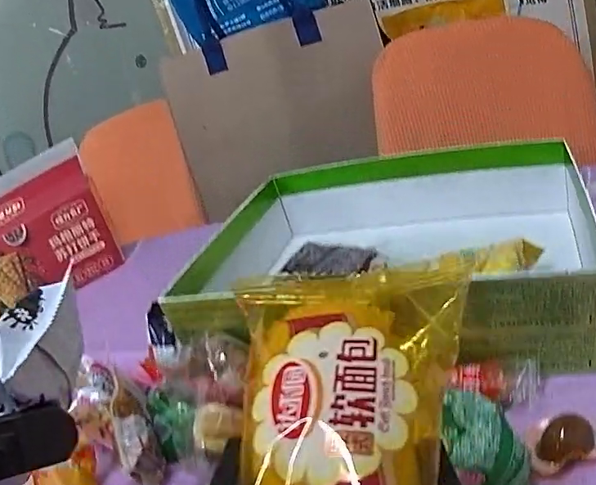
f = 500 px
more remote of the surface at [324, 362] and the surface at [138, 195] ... The surface at [138, 195].
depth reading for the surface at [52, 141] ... 141.9 cm.
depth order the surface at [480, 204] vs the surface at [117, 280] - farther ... The surface at [117, 280].
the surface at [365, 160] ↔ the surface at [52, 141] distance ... 129.6 cm.
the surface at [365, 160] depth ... 44.9 cm.
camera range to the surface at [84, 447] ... 28.1 cm.
